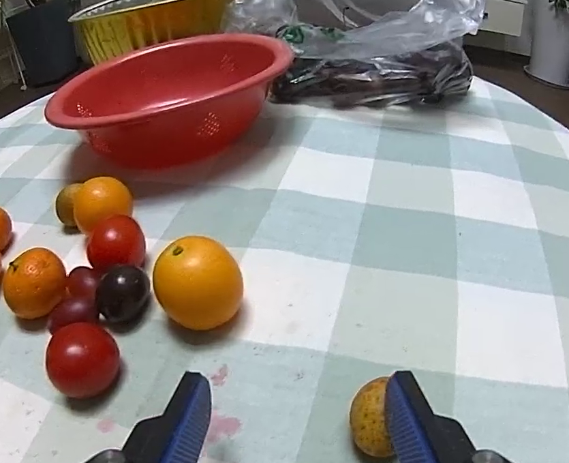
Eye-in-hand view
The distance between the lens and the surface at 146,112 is 22.8 cm.
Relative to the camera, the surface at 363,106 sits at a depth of 35.5 cm.
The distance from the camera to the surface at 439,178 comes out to 26.0 cm.
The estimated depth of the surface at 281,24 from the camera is 42.7 cm.
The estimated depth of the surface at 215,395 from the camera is 15.2 cm.
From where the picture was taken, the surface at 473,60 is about 202.9 cm away.
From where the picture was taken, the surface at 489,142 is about 30.0 cm away.
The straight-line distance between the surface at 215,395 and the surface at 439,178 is 19.4 cm.
